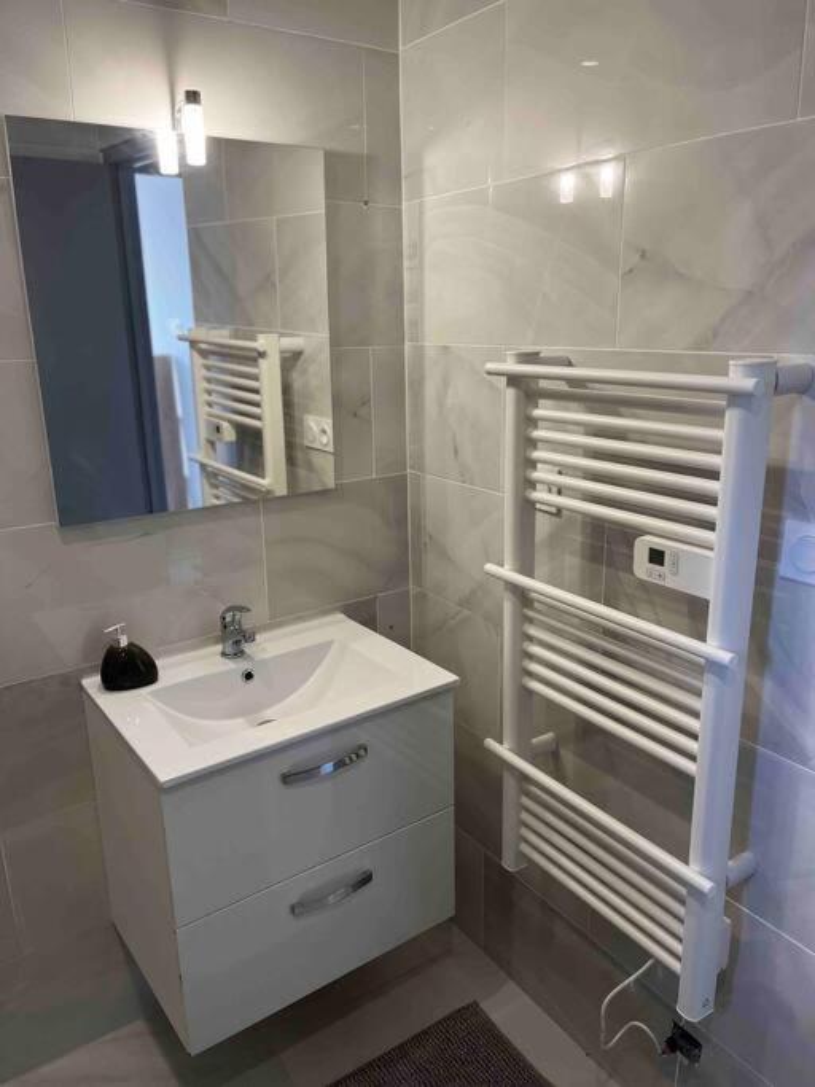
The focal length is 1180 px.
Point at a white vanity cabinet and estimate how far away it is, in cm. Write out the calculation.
Position in the image: (277, 860)
Endpoints: (115, 923), (449, 787)
Size in pixels = √((449 − 115)² + (923 − 787)²) = 361 px
True size ≈ 63.1 cm
Depth = focal length × true size ÷ size in pixels = 1180 × 63.1 ÷ 361 = 206.3 cm
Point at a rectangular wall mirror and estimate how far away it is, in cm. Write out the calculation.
Position in the image: (175, 319)
Endpoints: (128, 131), (220, 503)
Size in pixels = √((220 − 128)² + (503 − 131)²) = 383 px
True size ≈ 70.3 cm
Depth = focal length × true size ÷ size in pixels = 1180 × 70.3 ÷ 383 = 216.6 cm
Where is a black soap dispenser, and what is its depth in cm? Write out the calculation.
Position in the image: (126, 664)
Endpoints: (109, 627), (137, 688)
Size in pixels = √((137 − 109)² + (688 − 627)²) = 67 px
True size ≈ 12.2 cm
Depth = focal length × true size ÷ size in pixels = 1180 × 12.2 ÷ 67 = 214.9 cm
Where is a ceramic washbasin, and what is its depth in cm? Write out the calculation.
Position in the image: (261, 694)
Endpoints: (115, 726), (452, 675)
Size in pixels = √((452 − 115)² + (726 − 675)²) = 341 px
True size ≈ 64.9 cm
Depth = focal length × true size ÷ size in pixels = 1180 × 64.9 ÷ 341 = 224.6 cm
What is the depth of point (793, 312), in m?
1.689
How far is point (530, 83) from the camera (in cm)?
203.9
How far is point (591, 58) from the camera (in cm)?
191.6
